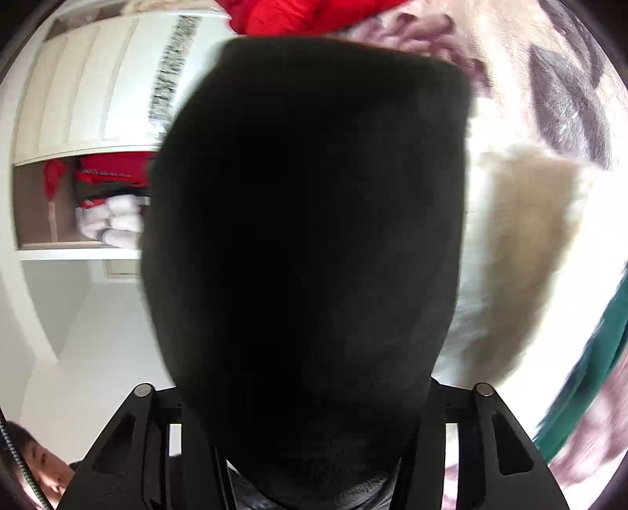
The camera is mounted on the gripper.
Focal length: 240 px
what is distance of pixel column 453, row 363 to the camera -> 0.205 m
Judging from the image, how far is pixel column 124, row 228 from pixel column 493, row 154? -> 1.725 m
How far away from the viewer does pixel column 493, row 154 sit? -> 0.162 m
Between pixel column 512, row 247 and pixel column 456, row 360, which is at greater depth? -> Pixel column 456, row 360
If I'm looking through this camera, how far away is pixel column 124, row 228? -> 1.212 m
Please tell me the depth of pixel column 465, row 347 as seen from the camera. -> 0.196 m
distance camera pixel column 478, row 334 -> 0.184 m
